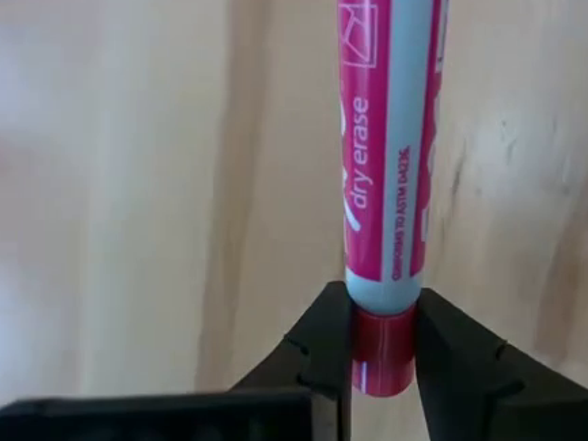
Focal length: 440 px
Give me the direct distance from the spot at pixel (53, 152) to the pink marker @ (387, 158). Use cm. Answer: 13.2 centimeters
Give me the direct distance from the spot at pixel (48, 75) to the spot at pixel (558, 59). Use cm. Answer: 16.2 centimeters
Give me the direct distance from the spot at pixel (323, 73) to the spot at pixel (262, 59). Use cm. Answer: 2.0 centimeters
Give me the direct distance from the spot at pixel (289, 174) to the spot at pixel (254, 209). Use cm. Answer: 1.7 centimeters
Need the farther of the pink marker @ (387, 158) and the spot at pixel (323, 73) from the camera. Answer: the spot at pixel (323, 73)
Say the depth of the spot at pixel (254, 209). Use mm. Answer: 147 millimeters
